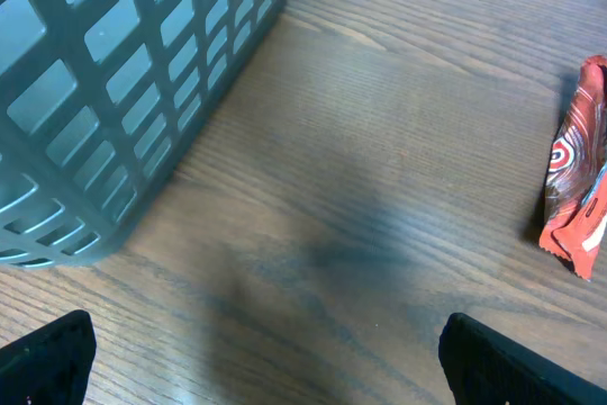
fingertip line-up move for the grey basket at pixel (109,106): Left by 6.0 centimetres and up by 4.4 centimetres
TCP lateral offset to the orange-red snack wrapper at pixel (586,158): Right by 21.8 centimetres
